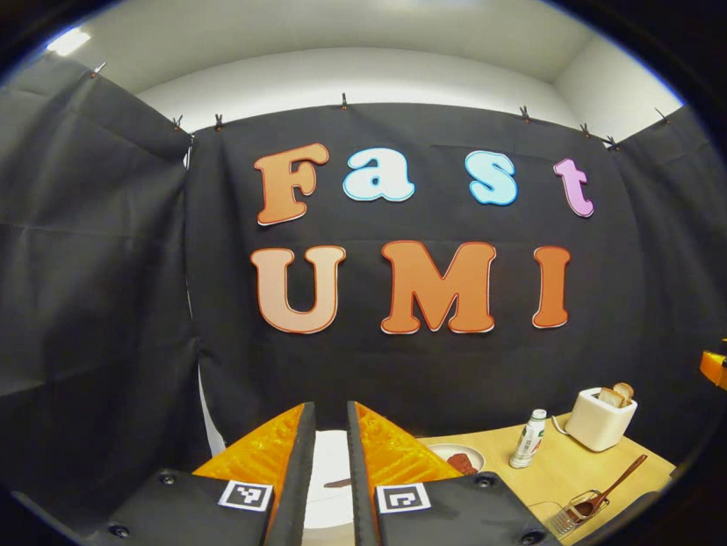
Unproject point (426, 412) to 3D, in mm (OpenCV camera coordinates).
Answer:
(226, 529, 828)

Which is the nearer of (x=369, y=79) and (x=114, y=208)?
(x=114, y=208)

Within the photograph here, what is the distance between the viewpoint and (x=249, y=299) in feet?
3.058

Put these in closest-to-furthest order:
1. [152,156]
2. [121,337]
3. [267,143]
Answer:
1. [121,337]
2. [152,156]
3. [267,143]

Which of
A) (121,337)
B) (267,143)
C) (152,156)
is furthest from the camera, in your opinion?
(267,143)

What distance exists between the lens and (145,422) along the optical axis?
54.0 centimetres

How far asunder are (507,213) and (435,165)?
12.32 inches

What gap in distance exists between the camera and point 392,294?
87.2 centimetres

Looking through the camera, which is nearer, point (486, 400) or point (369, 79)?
point (486, 400)

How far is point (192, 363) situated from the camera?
84.8 centimetres

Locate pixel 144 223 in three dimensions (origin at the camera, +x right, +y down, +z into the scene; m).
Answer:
(-0.712, -0.202, 0.708)

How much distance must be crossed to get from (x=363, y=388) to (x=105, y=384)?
801 mm

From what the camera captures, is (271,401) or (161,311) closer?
(161,311)

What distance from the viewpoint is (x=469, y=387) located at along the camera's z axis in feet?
2.708

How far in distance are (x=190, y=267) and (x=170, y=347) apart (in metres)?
0.352

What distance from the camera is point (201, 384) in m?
0.880

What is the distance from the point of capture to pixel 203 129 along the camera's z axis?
967 mm

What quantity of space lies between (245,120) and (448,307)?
45.96 inches

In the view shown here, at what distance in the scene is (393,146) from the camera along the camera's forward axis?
0.924 m

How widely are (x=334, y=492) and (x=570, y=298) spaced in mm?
998

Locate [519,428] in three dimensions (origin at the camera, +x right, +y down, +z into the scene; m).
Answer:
(0.553, 0.577, 0.709)

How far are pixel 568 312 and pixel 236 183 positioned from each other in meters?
1.352

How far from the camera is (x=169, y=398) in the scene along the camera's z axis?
2.234 ft
